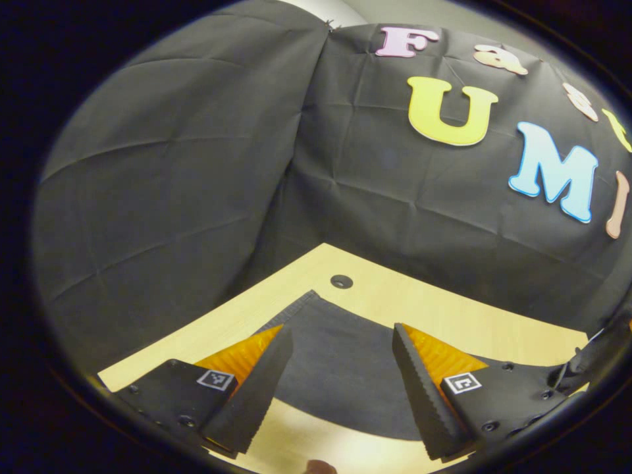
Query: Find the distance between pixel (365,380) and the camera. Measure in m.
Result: 0.285
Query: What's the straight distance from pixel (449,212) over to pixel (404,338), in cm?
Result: 70.7
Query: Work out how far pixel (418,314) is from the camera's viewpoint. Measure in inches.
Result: 17.7
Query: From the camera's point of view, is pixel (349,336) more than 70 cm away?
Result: No
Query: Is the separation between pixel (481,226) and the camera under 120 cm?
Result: Yes
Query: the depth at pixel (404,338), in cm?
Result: 11.2
